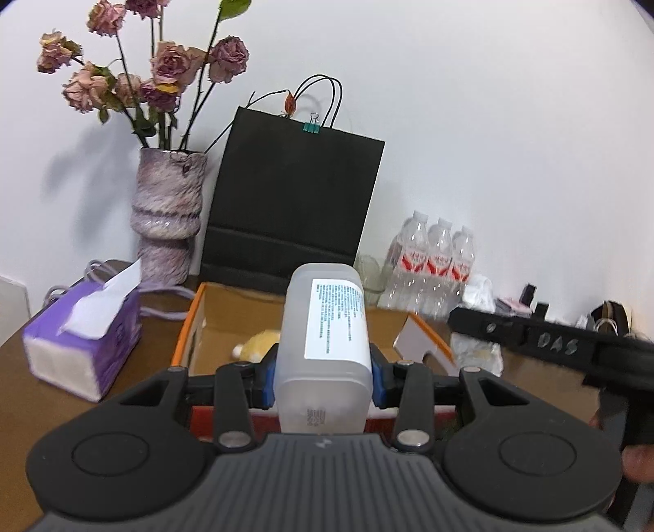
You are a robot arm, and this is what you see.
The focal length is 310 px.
Looking at this photo, what's the depth of the surface at [207, 207]? Use cm. No need to be exact. Return JSON.
Answer: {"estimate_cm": 53}
I want to know how far the open cardboard box at pixel [191, 327] is from the black paper bag at pixel [290, 204]. Use cm. No need to be exact. Return JSON.
Answer: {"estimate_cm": 26}
From where the camera is, is the black paper bag at pixel [290, 204] the more distant one compared to the surface at [106, 359]? Return JSON.
Answer: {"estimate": true}
Compute the depth of the translucent white plastic bottle at pixel [324, 340] in camera coordinates. Use cm. No need to be exact. Return JSON.
Answer: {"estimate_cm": 12}
Check whether the open cardboard box at pixel [191, 327] lies at a greater depth than the purple tissue box at pixel [81, 332]. Return JSON.
Answer: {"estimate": true}
What is the distance between the camera and the surface at [378, 24]? Use cm. No need to be exact. Return JSON.
Answer: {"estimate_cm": 46}
In this image, which is closer: the surface at [339, 22] or the surface at [72, 273]? Return JSON.
Answer: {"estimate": "surface at [339, 22]"}
Compute the depth of the surface at [355, 415] in camera coordinates. Use cm. No need to be exact. Return JSON.
Answer: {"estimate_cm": 11}
